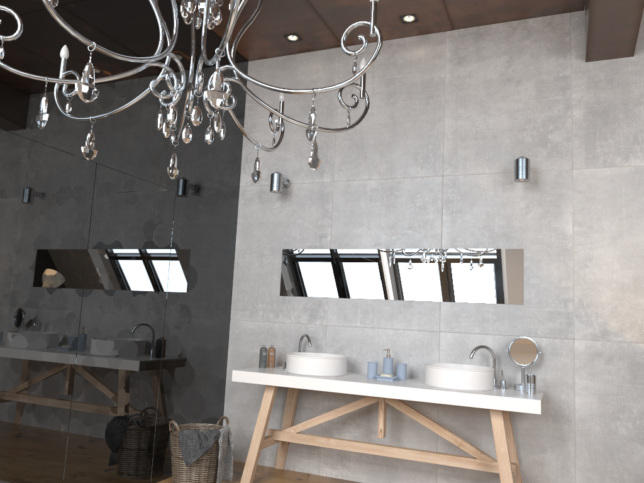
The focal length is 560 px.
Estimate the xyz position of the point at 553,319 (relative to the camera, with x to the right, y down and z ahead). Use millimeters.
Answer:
(1524, 511, 3667)

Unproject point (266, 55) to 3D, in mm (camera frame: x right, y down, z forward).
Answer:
(-479, -1598, 4796)

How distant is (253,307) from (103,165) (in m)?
1.73

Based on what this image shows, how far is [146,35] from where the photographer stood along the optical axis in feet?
12.2

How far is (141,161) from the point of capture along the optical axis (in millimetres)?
3656

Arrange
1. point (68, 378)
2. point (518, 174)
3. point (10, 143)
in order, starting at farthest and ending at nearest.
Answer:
point (518, 174), point (68, 378), point (10, 143)

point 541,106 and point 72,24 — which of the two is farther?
point 541,106

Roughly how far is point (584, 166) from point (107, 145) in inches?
121

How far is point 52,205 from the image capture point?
3.01m

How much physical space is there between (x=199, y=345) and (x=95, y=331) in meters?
1.06

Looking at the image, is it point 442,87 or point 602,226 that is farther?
point 442,87

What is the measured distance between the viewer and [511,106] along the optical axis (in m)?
3.97

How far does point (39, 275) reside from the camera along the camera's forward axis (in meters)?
2.93

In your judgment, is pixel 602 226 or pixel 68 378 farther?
pixel 602 226

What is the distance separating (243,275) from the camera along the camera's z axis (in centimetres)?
463

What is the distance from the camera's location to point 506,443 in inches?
127

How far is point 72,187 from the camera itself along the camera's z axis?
10.3ft

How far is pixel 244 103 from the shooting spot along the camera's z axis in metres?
4.86

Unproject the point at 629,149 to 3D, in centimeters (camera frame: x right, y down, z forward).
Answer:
(200, -60, 363)

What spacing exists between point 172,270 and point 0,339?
135 centimetres

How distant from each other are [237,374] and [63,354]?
120 cm

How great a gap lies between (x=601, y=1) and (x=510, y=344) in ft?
7.01

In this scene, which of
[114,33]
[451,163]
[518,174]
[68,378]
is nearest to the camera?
[68,378]
